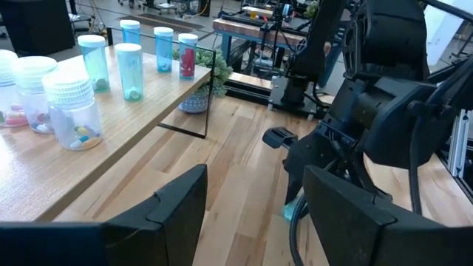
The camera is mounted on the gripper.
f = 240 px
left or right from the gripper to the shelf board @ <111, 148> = left
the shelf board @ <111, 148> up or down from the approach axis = down
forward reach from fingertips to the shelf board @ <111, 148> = 0.100 metres
